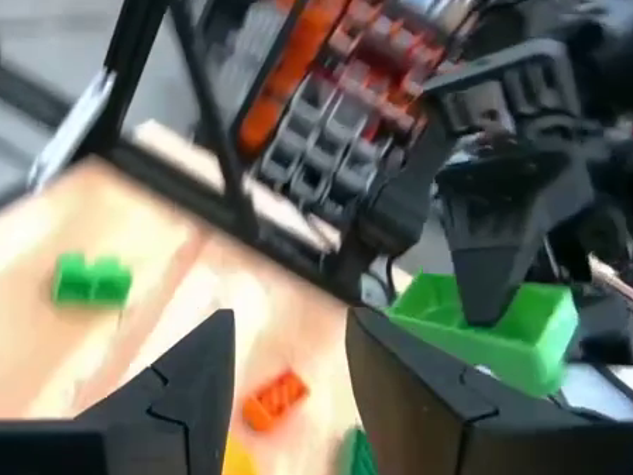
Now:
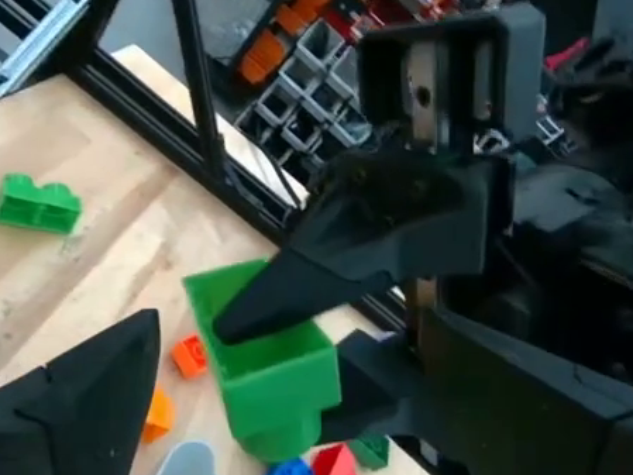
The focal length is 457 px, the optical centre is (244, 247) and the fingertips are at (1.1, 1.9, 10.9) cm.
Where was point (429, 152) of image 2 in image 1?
[513, 143]
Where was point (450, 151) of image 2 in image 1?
[524, 138]
